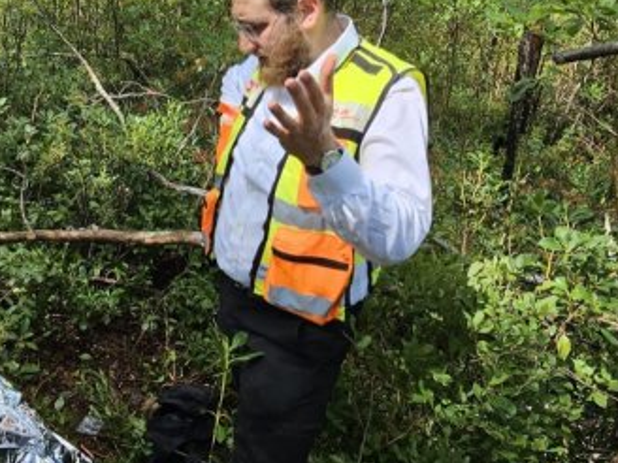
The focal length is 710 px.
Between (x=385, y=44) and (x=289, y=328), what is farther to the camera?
(x=385, y=44)

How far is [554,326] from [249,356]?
109cm

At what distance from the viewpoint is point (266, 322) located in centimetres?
242

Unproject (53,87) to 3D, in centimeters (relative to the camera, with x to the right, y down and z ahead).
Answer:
(-171, -96, 447)

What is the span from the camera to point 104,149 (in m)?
3.93

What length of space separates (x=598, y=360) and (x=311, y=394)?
1.09 metres

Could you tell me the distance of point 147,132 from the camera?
3915 millimetres

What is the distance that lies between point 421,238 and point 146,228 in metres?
2.44

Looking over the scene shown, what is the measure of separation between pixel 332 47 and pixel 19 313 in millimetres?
2160

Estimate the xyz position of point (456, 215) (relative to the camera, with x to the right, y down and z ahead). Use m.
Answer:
(0.85, -0.11, 4.50)

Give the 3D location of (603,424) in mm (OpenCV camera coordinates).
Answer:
(1069, 713, 2962)

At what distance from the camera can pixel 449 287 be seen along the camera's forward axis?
114 inches

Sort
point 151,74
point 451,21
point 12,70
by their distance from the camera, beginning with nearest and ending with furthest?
point 12,70
point 151,74
point 451,21

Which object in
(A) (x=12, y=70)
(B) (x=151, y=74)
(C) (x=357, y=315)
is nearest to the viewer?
(C) (x=357, y=315)

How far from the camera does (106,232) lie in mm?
3633

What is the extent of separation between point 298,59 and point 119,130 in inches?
81.8

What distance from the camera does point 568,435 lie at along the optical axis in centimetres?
273

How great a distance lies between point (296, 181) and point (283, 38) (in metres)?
0.46

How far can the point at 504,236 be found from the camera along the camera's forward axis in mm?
3780

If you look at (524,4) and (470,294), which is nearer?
(470,294)

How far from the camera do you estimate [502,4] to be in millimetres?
3787

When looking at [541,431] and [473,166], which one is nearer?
[541,431]

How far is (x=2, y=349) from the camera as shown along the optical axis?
3211 mm
